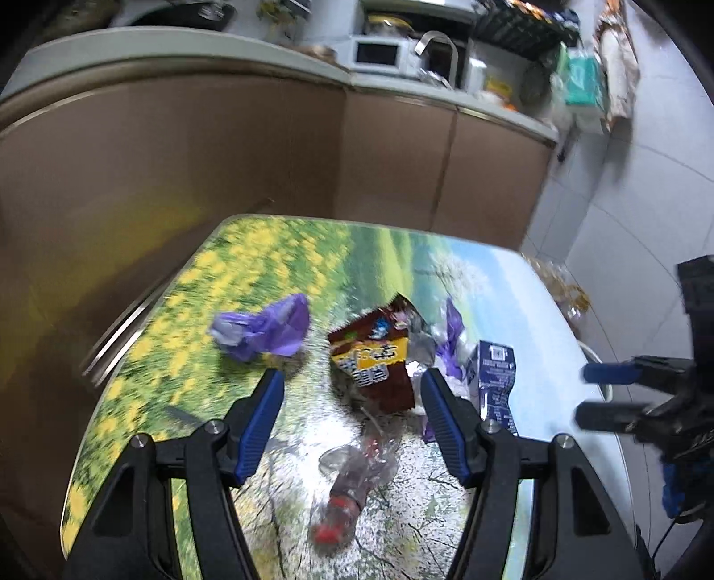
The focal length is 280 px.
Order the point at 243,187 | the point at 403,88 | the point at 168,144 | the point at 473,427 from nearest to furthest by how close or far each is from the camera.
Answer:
the point at 473,427 < the point at 168,144 < the point at 243,187 < the point at 403,88

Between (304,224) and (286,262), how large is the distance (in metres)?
0.122

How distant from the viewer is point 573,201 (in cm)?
74.8

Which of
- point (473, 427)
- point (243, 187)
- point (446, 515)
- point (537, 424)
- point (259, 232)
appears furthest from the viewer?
point (243, 187)

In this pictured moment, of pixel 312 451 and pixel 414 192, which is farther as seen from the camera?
pixel 414 192

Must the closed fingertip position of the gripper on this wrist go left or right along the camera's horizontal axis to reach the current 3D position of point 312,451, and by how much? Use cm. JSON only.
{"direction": "left", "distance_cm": 3.2}

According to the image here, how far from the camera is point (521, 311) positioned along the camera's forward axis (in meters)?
0.347

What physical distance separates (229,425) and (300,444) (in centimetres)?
13.8

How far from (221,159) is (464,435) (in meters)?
0.521

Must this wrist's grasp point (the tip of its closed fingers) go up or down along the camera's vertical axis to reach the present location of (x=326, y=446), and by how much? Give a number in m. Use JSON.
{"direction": "down", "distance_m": 0.079}

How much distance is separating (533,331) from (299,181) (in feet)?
2.417

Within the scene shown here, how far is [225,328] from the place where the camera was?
20.5cm

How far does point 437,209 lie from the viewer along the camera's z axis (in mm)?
1122

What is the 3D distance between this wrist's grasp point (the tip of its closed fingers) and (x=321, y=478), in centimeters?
10.8

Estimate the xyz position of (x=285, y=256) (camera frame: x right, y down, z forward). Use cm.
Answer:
(-9.8, -6.3, 38.0)

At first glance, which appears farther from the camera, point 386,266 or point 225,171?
point 225,171

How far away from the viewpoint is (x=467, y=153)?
0.930 m

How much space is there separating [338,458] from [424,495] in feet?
0.243

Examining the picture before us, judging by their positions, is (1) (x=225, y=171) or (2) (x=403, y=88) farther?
(2) (x=403, y=88)

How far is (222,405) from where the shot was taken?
0.670 feet

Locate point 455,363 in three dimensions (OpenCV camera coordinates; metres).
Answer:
(0.093, 0.057, 0.233)

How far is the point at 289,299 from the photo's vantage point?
0.224 metres

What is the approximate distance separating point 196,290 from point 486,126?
1.121m

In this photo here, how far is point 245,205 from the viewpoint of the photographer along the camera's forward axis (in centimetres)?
53.8

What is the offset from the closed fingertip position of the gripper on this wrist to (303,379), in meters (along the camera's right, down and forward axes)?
(-0.045, 0.036, 0.106)

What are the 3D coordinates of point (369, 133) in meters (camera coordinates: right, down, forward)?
(0.066, -0.693, 0.982)

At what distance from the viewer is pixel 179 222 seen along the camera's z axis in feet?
1.179
